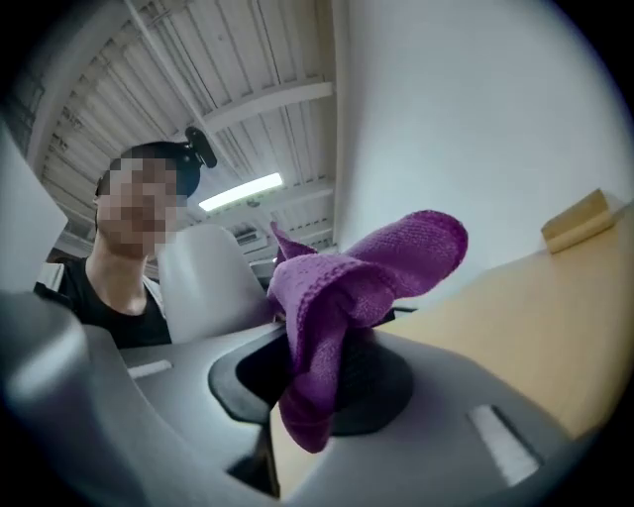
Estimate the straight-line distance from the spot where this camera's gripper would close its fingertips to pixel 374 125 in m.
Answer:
1.557

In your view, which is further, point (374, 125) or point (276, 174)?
point (276, 174)

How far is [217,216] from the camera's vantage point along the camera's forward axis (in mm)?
2837

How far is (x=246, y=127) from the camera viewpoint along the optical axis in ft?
4.829

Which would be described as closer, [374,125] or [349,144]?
[374,125]

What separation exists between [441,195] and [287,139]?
78.45 inches

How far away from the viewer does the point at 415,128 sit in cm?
68.8

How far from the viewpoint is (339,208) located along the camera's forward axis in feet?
10.399

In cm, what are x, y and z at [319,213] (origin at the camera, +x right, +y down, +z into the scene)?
(10.4, -92.0, 376.0)

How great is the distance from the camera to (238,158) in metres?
1.855

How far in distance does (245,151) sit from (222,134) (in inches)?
15.71

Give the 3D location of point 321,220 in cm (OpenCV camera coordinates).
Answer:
(16.8, -80.9, 411.0)

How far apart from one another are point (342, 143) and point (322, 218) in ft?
7.979

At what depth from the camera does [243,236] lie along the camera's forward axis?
369.1 cm

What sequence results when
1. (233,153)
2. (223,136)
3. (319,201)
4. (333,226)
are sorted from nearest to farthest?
1. (223,136)
2. (233,153)
3. (319,201)
4. (333,226)

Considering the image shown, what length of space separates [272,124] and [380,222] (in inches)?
72.65

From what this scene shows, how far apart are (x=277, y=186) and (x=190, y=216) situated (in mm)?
1940

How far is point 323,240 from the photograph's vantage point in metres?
4.847

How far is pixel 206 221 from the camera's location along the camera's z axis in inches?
112.93

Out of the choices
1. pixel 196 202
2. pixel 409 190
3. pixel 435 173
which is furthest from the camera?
pixel 196 202

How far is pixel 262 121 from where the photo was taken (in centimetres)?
146.9

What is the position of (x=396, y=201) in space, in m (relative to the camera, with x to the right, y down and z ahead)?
(0.756, -0.446, 1.264)

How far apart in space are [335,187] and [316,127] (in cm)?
114.5

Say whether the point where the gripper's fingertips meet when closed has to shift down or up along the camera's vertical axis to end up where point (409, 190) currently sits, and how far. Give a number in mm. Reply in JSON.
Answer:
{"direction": "up", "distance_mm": 520}

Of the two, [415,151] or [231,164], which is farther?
[231,164]

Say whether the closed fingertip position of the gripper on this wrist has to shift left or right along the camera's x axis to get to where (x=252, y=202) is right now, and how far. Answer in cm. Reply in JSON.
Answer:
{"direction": "left", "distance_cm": 96.8}

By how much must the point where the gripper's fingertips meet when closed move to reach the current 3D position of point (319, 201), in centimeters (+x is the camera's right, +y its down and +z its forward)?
(9.8, -113.1, 317.4)
